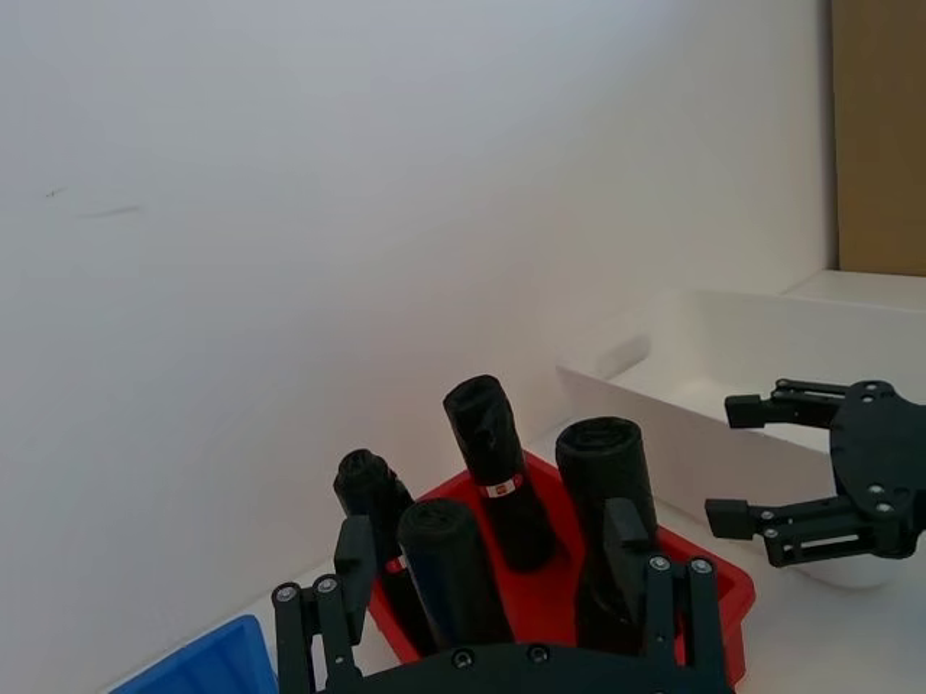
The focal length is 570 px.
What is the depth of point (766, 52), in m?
0.702
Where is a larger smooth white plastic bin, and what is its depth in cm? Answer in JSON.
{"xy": [660, 367], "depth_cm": 61.6}
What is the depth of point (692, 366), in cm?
62.4
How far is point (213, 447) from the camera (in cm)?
47.2
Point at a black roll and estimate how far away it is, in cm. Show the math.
Location: (442, 542)
Edge pixels: (417, 587), (490, 563)
Apparent size = √((490 - 417)² + (587 - 563)²) = 77 px
Real size ≈ 3.8 cm
Depth = focal length × real size / apparent size = 570 × 3.8 / 77 = 28.1 cm
